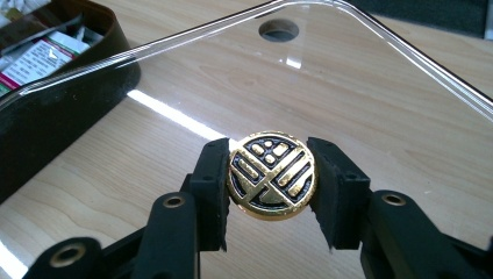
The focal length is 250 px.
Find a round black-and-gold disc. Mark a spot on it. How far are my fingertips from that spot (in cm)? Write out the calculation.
Where the fingertips would meet: at (266, 154), depth ~ 11.2 cm
Round black-and-gold disc: at (271, 173), depth ~ 8.8 cm
Ahead = object depth - fingertip depth = 8.8 - 11.2 = -2.4 cm
Right of the fingertips ~ 0.0 cm
Down from the fingertips ~ 0.5 cm
Straight-line distance = sqrt(ahead**2 + right**2 + down**2) = sqrt((-2.4)**2 + 0.0**2 + 0.5**2) = 2.5 cm
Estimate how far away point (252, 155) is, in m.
0.093
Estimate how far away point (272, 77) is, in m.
0.268
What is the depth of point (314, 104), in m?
0.244
